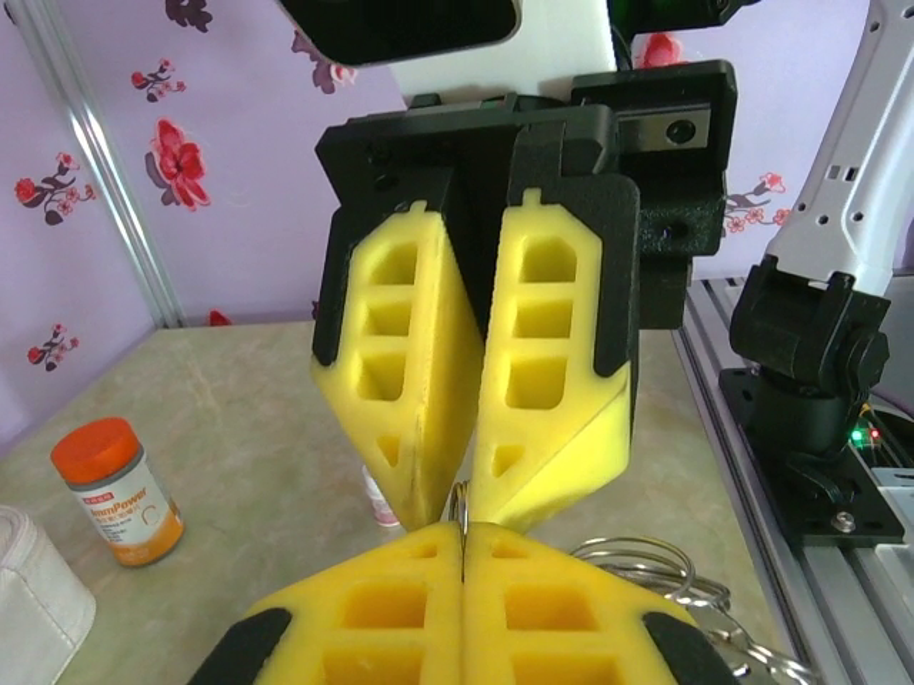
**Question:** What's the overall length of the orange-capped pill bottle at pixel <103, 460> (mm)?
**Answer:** roughly 116 millimeters

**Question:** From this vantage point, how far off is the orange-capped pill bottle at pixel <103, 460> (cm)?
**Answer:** roughly 38.3 centimeters

